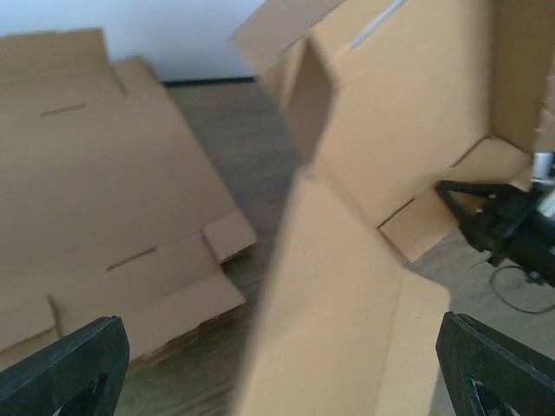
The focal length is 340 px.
What's the range from the camera to the point at (53, 359)?
Answer:
2.6in.
The point at (284, 282) and the point at (234, 212): how much farther off is the second one?
Answer:
10.9in.
camera to the point at (300, 277) distance pls
Answer:
8.1in.
10in: is the point at (121, 188) farther than that from the camera?
Answer:
Yes.
What is the distance between the camera and the point at (35, 374)?
Answer:
2.4in.
So how far away from us is the point at (103, 243) in this picture?
Answer:
16.2in.
The point at (35, 374) and the point at (53, 359): distance?
Answer:
0.2in.
